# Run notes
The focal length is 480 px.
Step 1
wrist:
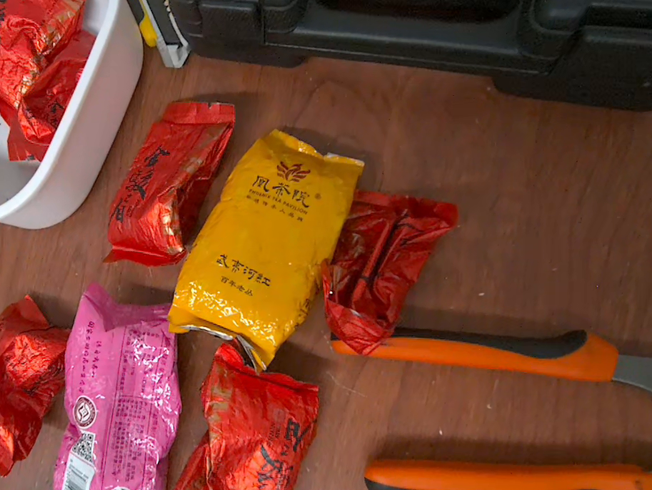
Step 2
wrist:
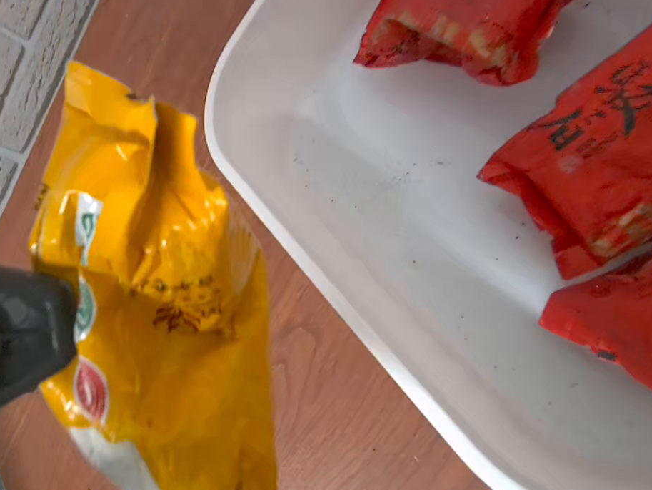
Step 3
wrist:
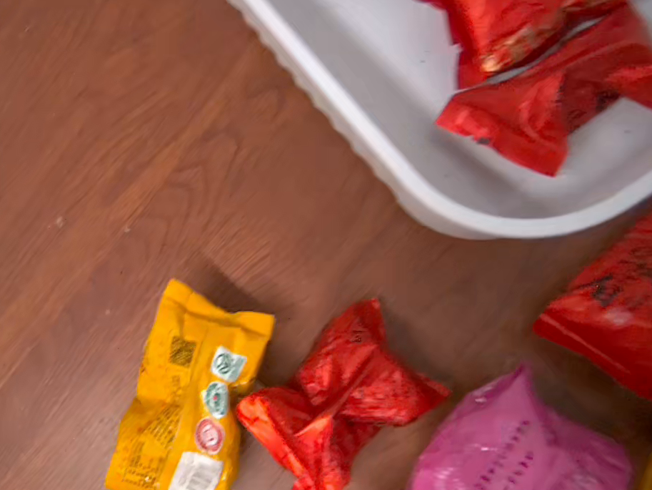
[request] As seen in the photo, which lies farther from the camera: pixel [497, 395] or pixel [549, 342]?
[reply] pixel [549, 342]
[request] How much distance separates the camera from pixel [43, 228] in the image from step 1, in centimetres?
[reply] 25.6 cm
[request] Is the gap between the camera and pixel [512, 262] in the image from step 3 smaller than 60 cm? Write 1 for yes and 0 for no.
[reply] 1
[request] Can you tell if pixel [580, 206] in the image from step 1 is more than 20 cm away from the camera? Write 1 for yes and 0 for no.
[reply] 1
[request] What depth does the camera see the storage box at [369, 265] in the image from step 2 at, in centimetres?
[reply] 25.6 cm
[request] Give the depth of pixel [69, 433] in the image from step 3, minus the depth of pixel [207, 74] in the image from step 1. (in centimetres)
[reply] -4.1 cm
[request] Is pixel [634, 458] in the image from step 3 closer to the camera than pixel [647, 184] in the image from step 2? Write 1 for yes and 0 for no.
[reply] 0
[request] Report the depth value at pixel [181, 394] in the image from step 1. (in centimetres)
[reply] 25.0 cm
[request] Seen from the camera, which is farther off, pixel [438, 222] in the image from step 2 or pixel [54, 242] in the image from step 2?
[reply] pixel [438, 222] in the image from step 2
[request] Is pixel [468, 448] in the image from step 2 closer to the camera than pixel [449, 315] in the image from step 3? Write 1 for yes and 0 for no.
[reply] 1
